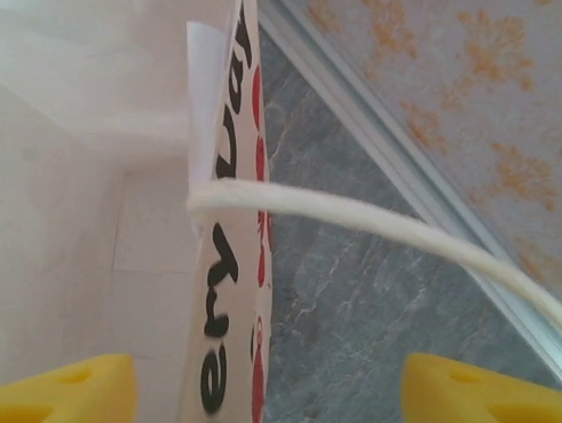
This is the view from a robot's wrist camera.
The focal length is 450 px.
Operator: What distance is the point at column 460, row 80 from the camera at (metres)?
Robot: 0.297 metres
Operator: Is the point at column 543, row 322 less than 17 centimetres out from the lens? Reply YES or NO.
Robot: NO
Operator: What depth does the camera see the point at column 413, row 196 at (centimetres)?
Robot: 34.2 centimetres
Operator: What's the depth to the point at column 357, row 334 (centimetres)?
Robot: 32.1 centimetres
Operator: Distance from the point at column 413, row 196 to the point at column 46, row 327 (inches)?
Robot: 10.3 inches
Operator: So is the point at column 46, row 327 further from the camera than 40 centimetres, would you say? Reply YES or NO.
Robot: NO
